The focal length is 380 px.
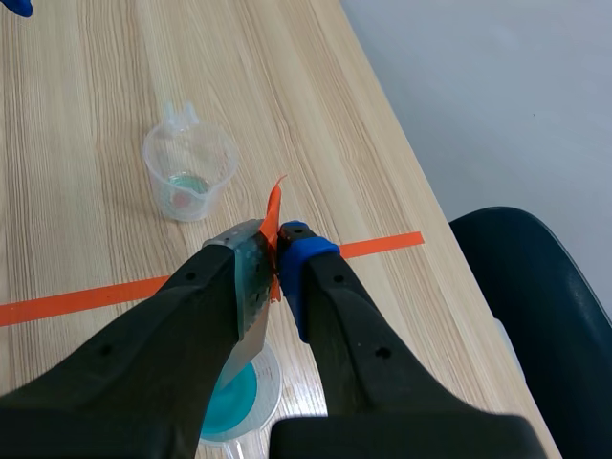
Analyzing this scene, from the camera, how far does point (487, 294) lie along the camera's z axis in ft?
1.909

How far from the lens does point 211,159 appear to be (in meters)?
0.447

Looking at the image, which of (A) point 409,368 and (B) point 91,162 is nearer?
(A) point 409,368

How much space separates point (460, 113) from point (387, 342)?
104.8cm

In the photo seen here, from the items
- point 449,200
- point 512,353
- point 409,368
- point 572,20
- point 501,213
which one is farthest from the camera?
point 449,200

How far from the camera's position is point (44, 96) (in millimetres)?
449

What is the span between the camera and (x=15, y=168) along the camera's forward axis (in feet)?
1.314

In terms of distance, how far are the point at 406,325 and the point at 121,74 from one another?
50.9 cm

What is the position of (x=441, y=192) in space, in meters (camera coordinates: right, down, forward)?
(0.433, -0.116, 1.251)

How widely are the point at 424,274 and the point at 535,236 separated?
0.596 feet

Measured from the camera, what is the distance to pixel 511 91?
0.894 meters

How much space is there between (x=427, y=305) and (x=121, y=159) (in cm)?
43.6

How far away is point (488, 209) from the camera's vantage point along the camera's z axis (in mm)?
596

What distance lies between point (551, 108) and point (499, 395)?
2.376 ft

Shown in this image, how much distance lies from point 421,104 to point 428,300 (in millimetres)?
673

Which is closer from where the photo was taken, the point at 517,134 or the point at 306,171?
the point at 306,171

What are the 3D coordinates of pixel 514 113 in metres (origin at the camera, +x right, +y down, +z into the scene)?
(0.511, -0.287, 0.933)

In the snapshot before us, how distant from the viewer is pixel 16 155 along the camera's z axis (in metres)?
0.407

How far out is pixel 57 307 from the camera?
355 millimetres

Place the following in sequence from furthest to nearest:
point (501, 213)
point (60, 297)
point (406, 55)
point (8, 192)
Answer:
point (406, 55) → point (501, 213) → point (8, 192) → point (60, 297)

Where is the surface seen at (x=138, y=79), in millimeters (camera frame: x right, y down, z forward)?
(-238, -202, 508)

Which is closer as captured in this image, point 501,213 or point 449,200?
point 501,213

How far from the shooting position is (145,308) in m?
0.076
